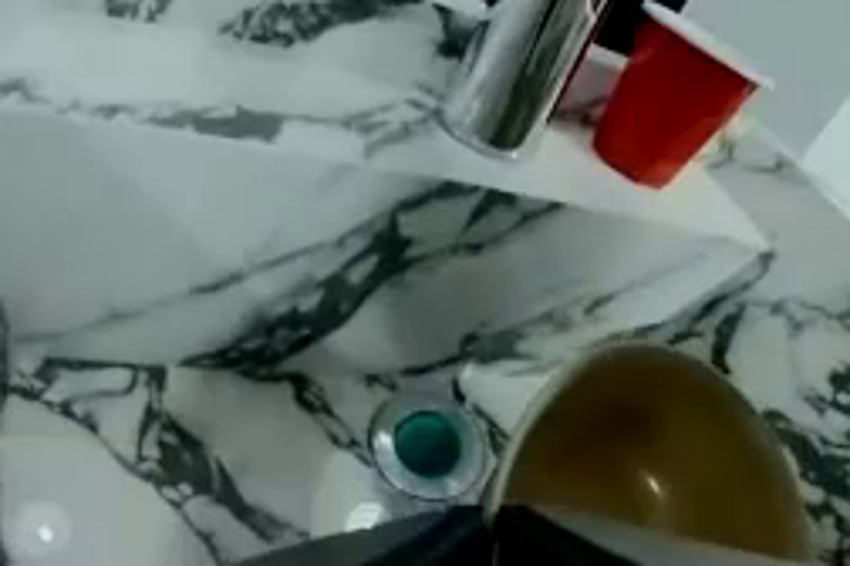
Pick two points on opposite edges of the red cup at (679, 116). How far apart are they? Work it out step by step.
Physical size ≈ 5.6 cm
Opposite edges: (620, 74), (714, 141)
Size in the image = √((714 - 620)² + (141 - 74)²) = 115 px
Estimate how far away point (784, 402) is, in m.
0.276
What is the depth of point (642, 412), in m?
0.151
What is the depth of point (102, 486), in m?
0.169
